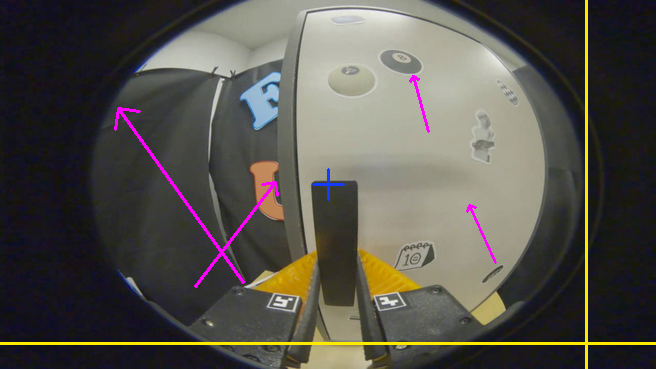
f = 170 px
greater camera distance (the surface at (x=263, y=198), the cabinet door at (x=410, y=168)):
the surface at (x=263, y=198)
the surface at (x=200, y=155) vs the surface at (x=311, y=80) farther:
the surface at (x=200, y=155)
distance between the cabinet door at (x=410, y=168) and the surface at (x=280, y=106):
15.4 cm
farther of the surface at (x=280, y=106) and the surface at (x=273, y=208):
the surface at (x=273, y=208)
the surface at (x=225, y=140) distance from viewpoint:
65.2 cm
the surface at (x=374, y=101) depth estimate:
13.7 cm
